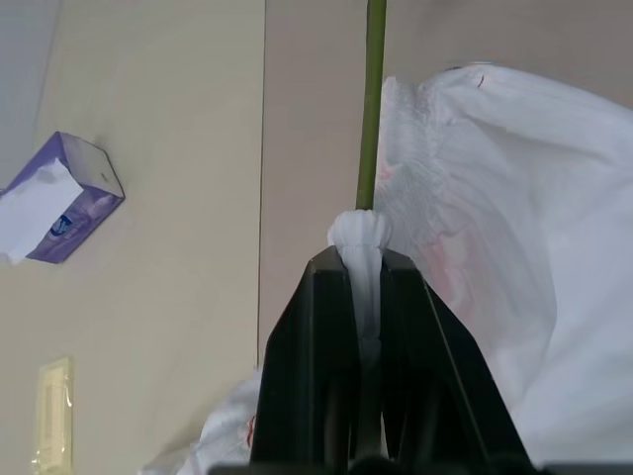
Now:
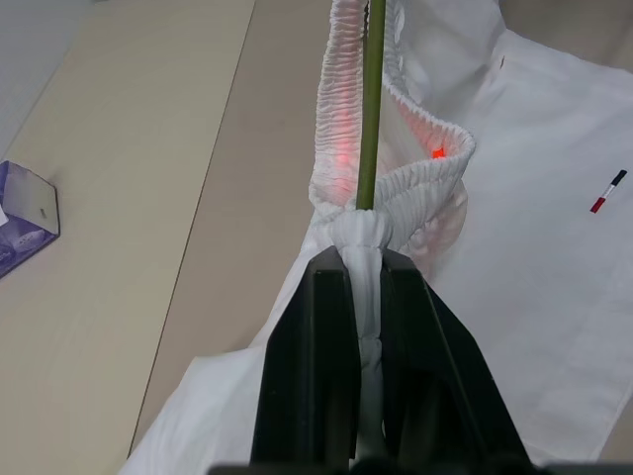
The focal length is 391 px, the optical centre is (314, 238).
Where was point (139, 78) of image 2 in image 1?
[159, 22]
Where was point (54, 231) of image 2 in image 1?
[120, 194]
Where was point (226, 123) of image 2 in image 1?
[270, 62]
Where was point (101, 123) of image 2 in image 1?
[131, 76]
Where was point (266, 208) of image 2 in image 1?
[336, 148]
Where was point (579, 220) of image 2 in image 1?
out of view
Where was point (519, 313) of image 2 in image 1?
[609, 223]
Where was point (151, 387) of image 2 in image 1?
[261, 325]
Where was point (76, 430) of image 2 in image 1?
[201, 368]
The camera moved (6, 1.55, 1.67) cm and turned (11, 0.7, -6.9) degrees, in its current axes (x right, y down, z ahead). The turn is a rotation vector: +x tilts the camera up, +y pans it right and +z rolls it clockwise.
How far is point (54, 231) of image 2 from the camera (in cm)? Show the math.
In image 1: (120, 194)
Lens distortion: small
With the camera's turn undone = (120, 194) rotated by (-11, -0.7, 6.9) degrees = (118, 246)
Shift in x = 118 − 54 = 64 px
Pixels from centre = 118 − 314 = -196 px
Depth = (focal length × move right − pixels from centre × move ahead) ÷ shift = (391 × 6 − (-196) × 1.67) ÷ 64 = (2346 − (-327.32)) ÷ 64 = 2673.32 ÷ 64 = 41.8 cm
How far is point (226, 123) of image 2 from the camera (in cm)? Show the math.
In image 1: (270, 62)
Lens distortion: small
With the camera's turn undone = (270, 62) rotated by (-11, -0.7, 6.9) degrees = (284, 142)
Shift in x = 284 − 226 = 58 px
Pixels from centre = 284 − 314 = -30 px
Depth = (focal length × move right − pixels from centre × move ahead) ÷ shift = (391 × 6 − (-30) × 1.67) ÷ 58 = (2346 − (-50.1)) ÷ 58 = 2396.1 ÷ 58 = 41.3 cm
